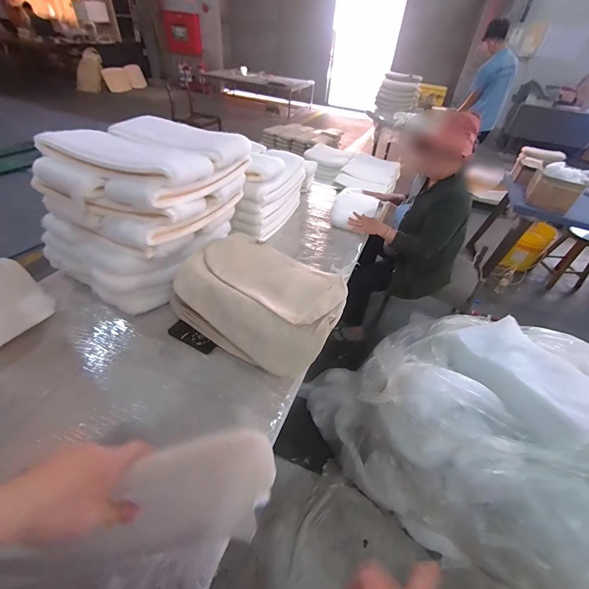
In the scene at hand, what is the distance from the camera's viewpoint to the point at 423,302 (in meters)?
2.155

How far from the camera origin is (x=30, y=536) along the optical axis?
11.74 inches

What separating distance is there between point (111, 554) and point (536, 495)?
1.091 metres

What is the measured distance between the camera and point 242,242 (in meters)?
1.040

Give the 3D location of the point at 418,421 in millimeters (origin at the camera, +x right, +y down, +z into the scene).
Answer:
(415, 425, 1030)

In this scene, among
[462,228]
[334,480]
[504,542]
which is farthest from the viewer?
[462,228]

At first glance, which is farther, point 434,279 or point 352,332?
point 352,332

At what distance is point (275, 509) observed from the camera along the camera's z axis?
1.259 metres

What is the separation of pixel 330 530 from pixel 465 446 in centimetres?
66.9

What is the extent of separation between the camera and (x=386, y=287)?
1.802m

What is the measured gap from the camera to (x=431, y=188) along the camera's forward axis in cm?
151.4

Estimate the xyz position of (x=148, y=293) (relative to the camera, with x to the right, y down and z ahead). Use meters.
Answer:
(-0.479, -0.004, 1.011)

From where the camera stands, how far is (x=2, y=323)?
0.888 meters

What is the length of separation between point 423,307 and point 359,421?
115.5 centimetres

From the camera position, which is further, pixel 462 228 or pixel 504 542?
pixel 462 228

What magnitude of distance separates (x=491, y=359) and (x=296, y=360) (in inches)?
34.95

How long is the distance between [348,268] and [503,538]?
39.80 inches

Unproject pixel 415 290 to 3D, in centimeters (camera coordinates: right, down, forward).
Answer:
(70.5, -2.1, 180.5)

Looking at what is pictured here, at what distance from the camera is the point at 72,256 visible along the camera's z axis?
103.7 cm

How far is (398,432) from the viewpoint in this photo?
3.543ft

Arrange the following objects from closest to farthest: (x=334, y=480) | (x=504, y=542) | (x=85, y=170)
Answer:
(x=85, y=170), (x=504, y=542), (x=334, y=480)

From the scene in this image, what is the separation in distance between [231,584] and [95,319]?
104.3cm

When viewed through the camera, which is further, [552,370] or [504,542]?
[552,370]
